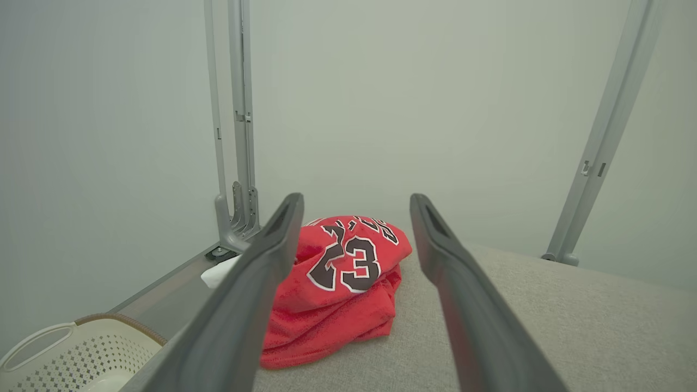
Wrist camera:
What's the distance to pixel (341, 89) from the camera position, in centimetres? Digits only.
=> 78.2
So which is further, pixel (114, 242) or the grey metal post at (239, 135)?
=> grey metal post at (239, 135)
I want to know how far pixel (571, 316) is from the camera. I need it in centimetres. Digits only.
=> 32.7
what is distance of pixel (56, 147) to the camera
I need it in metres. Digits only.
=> 0.459
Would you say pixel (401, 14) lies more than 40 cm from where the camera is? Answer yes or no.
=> Yes
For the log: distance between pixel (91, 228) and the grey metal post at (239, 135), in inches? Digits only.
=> 20.1
